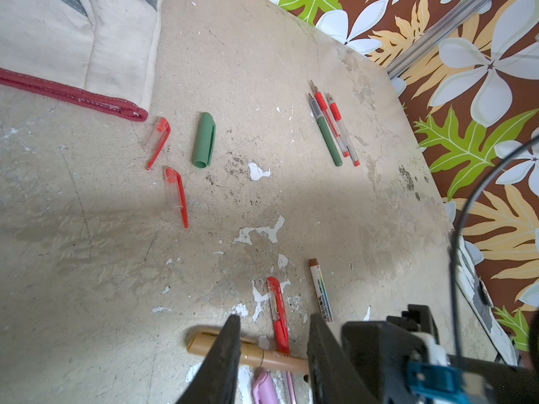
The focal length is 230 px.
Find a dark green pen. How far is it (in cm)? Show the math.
Pixel: (317, 112)
Edges: (309, 93), (340, 165)
Span in the image = √((340 - 309)² + (165 - 93)²) = 78 px
Actual span ≈ 12.5 cm
Depth = focal length × actual span / span in the image = 230 × 12.5 / 78 = 36.9 cm
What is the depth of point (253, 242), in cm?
22.9
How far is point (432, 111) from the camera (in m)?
0.66
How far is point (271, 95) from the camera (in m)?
0.32
